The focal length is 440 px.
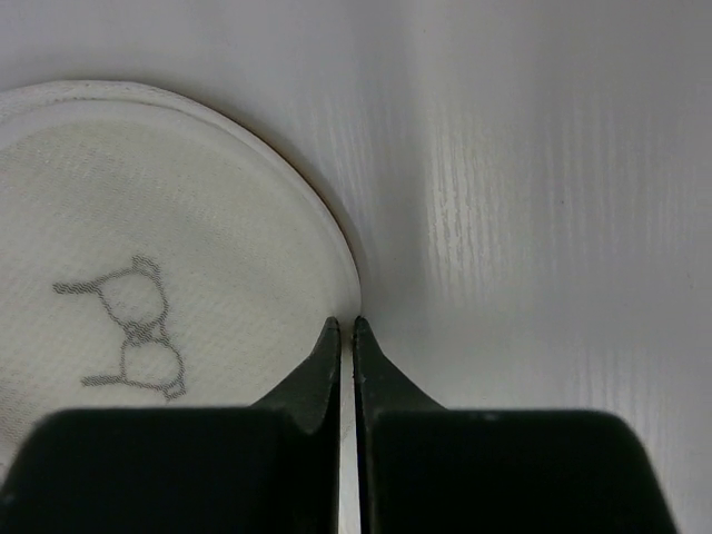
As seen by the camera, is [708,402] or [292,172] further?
[708,402]

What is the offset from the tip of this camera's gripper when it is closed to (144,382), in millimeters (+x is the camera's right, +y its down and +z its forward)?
(-73, 20, 6)

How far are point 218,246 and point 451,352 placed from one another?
8.6 centimetres

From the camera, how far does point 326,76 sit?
124 millimetres

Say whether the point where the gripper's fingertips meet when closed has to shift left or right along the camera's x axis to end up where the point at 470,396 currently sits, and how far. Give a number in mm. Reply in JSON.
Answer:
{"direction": "right", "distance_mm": 44}

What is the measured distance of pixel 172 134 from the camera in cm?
12.8

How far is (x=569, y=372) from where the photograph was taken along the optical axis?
15.3cm

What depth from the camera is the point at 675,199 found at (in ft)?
0.431

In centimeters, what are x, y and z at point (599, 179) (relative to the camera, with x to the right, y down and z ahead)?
(7.4, -2.7, 13.0)

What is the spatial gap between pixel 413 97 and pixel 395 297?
63 mm

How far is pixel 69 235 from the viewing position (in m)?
0.139

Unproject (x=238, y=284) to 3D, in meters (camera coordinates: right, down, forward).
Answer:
(-0.038, 0.005, 0.142)

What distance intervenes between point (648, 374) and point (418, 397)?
11.5 centimetres

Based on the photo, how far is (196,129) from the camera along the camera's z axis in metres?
0.128

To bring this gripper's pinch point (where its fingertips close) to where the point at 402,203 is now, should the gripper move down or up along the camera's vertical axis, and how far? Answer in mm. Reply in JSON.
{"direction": "up", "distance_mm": 41}

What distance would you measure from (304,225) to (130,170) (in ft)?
0.182

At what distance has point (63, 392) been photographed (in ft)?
0.517

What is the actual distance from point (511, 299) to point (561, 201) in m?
0.035

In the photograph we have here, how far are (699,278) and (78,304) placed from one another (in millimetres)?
206

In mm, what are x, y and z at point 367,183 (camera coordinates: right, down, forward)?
(4, -26, 134)

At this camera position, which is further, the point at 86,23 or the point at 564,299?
the point at 564,299

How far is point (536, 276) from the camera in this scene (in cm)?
14.2

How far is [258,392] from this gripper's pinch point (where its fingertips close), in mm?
40

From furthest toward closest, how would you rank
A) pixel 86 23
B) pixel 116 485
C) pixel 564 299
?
pixel 564 299 > pixel 86 23 > pixel 116 485

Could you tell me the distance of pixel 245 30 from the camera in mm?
121

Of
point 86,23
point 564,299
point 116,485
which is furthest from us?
point 564,299

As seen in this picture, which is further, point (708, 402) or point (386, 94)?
point (708, 402)
